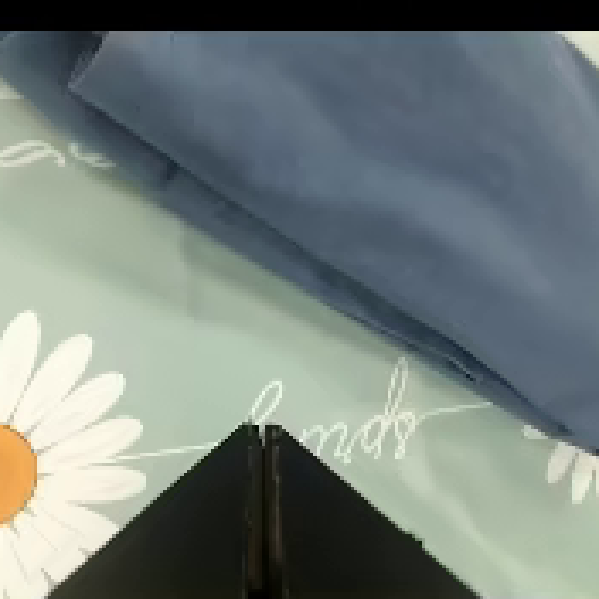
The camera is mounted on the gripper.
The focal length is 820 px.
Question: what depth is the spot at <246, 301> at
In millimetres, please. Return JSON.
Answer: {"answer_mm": 337}

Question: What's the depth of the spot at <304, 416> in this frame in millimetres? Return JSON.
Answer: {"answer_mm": 348}

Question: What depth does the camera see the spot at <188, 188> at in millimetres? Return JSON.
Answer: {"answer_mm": 326}

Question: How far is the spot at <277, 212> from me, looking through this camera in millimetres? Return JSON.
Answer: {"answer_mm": 334}

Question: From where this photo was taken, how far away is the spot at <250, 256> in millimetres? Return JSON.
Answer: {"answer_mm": 338}

